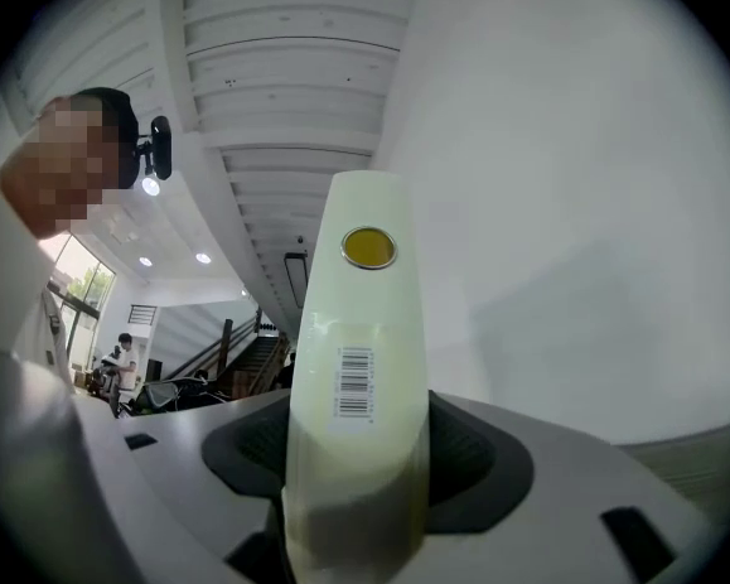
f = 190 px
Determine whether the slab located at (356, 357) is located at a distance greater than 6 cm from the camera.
Yes
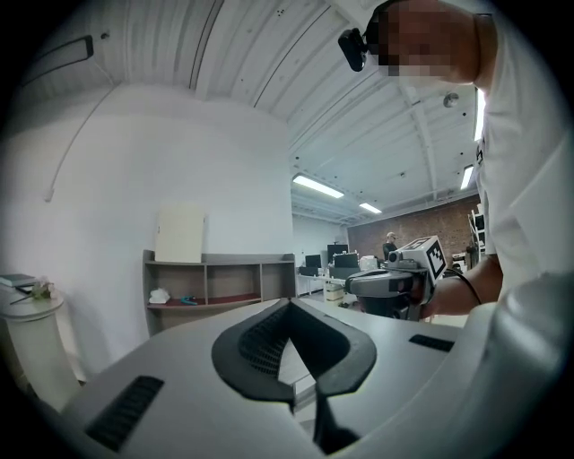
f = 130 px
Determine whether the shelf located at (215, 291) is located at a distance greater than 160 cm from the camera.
No
